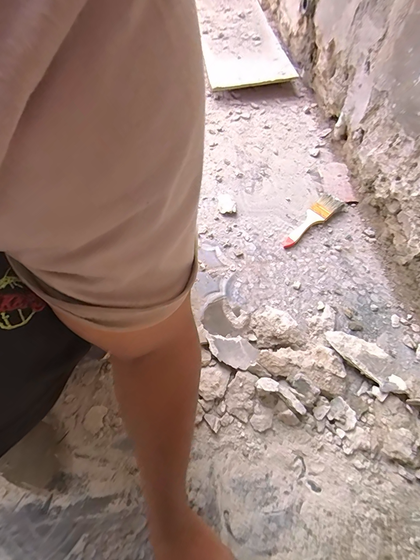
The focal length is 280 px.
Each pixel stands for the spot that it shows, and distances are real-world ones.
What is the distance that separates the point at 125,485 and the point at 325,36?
3.113 ft

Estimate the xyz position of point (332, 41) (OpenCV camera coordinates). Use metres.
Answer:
(0.258, -0.504, 0.599)

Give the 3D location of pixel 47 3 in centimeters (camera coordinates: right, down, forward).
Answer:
(-3.8, -6.4, 6.6)

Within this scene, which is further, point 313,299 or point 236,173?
point 236,173

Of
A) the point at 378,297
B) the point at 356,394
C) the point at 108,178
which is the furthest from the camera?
the point at 378,297

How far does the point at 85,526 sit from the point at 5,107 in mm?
521

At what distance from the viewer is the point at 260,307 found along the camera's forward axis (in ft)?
1.736

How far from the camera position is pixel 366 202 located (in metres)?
0.599

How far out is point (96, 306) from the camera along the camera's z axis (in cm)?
15.4

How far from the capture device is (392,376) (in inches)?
17.77

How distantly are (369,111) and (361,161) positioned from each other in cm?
9.5

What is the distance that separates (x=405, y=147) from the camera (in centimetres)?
45.7

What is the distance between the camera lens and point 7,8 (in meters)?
0.066

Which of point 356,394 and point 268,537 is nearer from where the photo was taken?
point 268,537

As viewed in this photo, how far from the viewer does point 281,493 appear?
1.351 feet

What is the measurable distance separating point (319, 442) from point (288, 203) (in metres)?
0.467

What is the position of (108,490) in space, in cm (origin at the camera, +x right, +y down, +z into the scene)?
(-14.9, 30.9, 41.5)

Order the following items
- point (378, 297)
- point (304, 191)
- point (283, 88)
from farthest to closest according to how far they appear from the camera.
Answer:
1. point (283, 88)
2. point (304, 191)
3. point (378, 297)

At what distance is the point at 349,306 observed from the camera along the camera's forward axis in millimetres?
529

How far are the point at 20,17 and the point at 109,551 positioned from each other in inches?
21.52

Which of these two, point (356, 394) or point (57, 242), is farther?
point (356, 394)

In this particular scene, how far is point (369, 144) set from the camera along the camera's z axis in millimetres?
547

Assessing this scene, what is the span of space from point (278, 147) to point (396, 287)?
1.380 ft
